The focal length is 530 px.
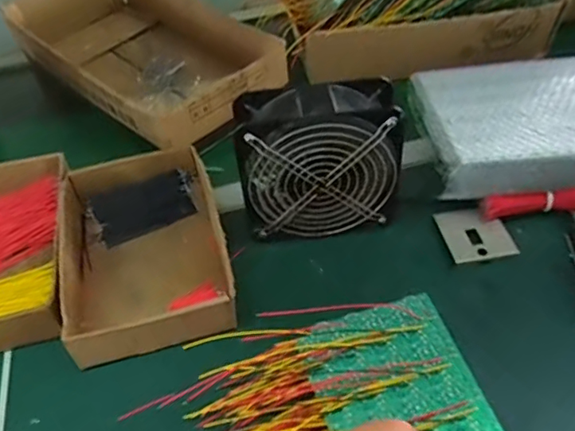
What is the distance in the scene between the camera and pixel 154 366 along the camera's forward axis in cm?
46.7

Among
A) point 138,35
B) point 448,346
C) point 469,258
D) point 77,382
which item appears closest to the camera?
point 448,346

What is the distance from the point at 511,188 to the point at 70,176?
0.472m

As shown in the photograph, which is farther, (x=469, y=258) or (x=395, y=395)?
(x=469, y=258)

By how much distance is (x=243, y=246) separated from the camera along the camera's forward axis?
56.4 cm

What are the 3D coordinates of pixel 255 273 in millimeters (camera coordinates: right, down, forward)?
(-32, 59, 536)

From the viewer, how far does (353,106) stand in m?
0.479

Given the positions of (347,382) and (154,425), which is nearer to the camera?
(347,382)

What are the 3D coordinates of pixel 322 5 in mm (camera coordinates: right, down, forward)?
(49, -297, 752)

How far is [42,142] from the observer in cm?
90.2

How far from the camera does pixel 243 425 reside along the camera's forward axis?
0.400 m

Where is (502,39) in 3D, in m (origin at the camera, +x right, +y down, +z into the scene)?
(0.313, -0.257, 0.774)

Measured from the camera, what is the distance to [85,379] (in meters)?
0.459

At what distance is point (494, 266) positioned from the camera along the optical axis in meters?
0.507

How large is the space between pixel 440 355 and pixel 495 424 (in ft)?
0.191

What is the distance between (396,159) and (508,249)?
0.472ft

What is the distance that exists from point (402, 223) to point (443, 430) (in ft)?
0.782

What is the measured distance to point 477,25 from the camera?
0.718 m

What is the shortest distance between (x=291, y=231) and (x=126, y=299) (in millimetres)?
175

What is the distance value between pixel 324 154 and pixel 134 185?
0.266 meters

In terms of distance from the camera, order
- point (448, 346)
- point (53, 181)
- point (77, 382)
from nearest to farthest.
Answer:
1. point (448, 346)
2. point (77, 382)
3. point (53, 181)

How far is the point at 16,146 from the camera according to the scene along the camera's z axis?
899mm
